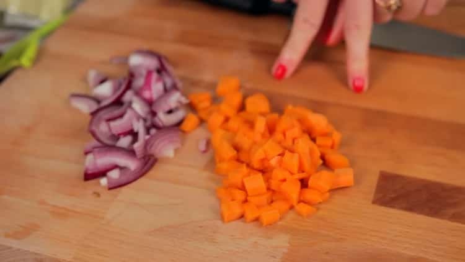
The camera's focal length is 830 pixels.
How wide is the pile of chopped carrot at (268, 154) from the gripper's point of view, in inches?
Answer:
From the image, the width of the pile of chopped carrot at (268, 154) is estimated at 4.4 inches.
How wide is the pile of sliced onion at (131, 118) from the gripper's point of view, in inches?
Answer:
From the image, the width of the pile of sliced onion at (131, 118) is estimated at 3.3 inches.
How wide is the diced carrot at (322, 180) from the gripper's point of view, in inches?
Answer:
From the image, the width of the diced carrot at (322, 180) is estimated at 0.7 inches.
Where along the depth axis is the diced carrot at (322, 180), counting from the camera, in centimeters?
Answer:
Looking through the camera, the diced carrot at (322, 180) is about 52.9 centimeters away.
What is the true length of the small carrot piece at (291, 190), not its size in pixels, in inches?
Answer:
Measured along its longest side, the small carrot piece at (291, 190) is about 0.7 inches.
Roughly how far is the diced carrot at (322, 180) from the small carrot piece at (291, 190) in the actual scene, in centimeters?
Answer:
The Euclidean distance from the diced carrot at (322, 180) to the small carrot piece at (291, 190) measures 2.0 centimeters.
